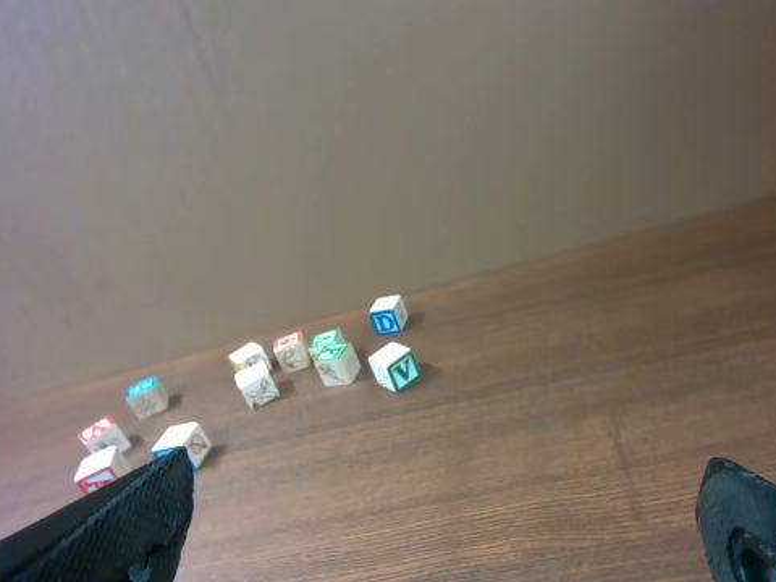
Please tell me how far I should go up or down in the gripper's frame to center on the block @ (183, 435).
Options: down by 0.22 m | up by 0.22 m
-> down by 0.22 m
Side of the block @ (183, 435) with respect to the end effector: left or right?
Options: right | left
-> left
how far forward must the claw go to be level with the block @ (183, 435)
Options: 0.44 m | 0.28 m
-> 0.28 m
